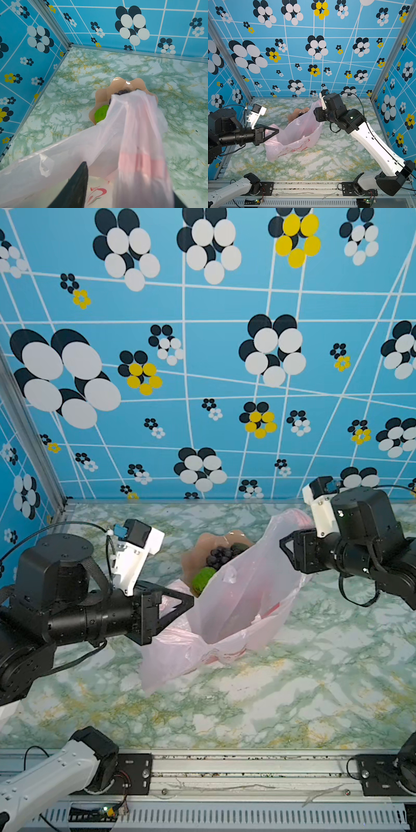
What depth would a depth sensor at the camera report for the point at (201, 73), in inches?
16.4 in
Need to know if the point at (197, 23) is further from the camera than the point at (5, 102).
No
Which one is farther, camera-wise: the point at (76, 172) or the point at (30, 85)?
The point at (30, 85)
